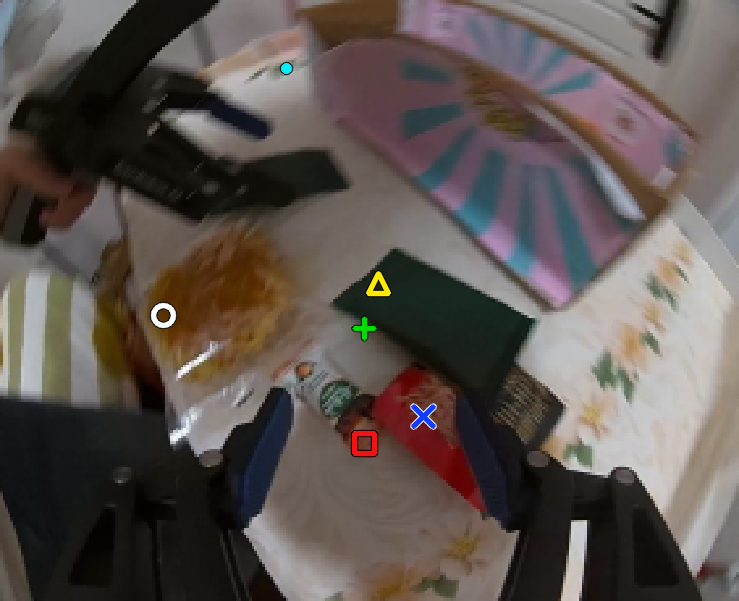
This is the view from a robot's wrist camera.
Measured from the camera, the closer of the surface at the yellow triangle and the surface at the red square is the surface at the red square.
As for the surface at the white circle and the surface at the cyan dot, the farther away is the surface at the cyan dot.
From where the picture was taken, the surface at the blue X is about 132 mm away.
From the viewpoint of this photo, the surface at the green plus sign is 165 mm away.
